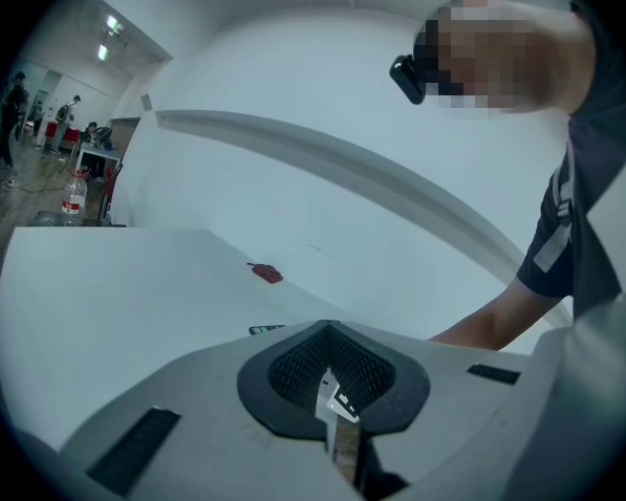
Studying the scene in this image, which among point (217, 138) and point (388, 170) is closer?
point (388, 170)

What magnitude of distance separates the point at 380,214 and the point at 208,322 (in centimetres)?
75.1

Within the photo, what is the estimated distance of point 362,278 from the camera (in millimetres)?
728

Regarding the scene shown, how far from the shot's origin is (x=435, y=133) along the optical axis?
1.524ft

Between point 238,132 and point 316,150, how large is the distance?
0.554m

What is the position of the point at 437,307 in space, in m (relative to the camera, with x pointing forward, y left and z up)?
(0.644, -0.626, -0.295)

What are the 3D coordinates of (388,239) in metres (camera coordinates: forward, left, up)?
(0.680, -0.347, 0.050)

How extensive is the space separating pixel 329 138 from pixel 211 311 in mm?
769

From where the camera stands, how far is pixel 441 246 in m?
0.616

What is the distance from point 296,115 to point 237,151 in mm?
453

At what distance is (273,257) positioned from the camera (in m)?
0.829

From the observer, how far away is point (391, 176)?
2.075 ft

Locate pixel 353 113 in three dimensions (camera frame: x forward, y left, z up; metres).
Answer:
(0.533, -0.168, 0.586)

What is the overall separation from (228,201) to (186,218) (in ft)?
1.358

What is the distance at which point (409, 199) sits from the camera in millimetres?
637

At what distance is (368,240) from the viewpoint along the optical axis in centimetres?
70.3

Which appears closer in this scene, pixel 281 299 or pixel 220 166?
pixel 281 299

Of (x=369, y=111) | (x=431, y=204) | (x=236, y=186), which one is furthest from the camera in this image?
(x=236, y=186)

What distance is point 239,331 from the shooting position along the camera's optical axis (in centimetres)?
38.2

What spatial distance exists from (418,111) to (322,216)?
0.670 meters

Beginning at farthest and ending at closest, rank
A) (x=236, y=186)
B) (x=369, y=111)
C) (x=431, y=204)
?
(x=236, y=186) > (x=431, y=204) > (x=369, y=111)

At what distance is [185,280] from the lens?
43.0 centimetres

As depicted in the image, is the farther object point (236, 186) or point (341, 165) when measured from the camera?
point (236, 186)
